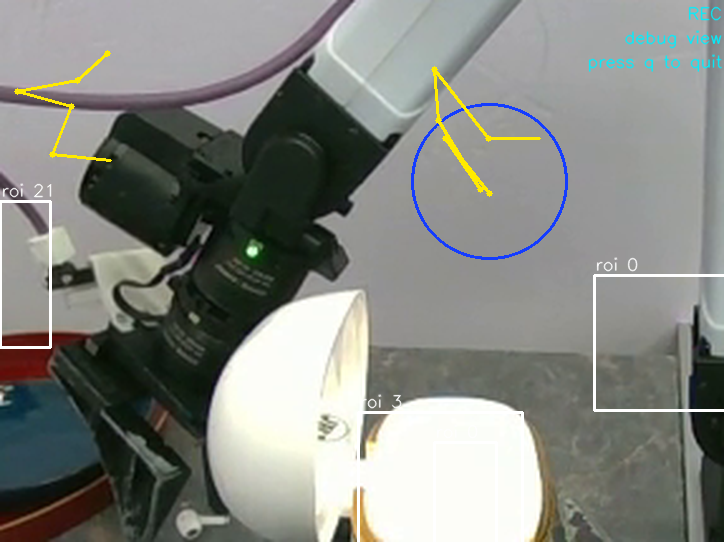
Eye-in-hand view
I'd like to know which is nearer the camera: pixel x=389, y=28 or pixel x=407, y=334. pixel x=389, y=28
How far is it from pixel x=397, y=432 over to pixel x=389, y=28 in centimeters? 33.8
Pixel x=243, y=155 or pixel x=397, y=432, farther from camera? pixel x=243, y=155
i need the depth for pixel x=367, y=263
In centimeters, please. 86.2
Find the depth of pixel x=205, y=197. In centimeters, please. 49.8
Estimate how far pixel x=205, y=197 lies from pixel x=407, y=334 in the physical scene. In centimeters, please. 40.7
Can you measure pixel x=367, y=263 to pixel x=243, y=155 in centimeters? 38.2
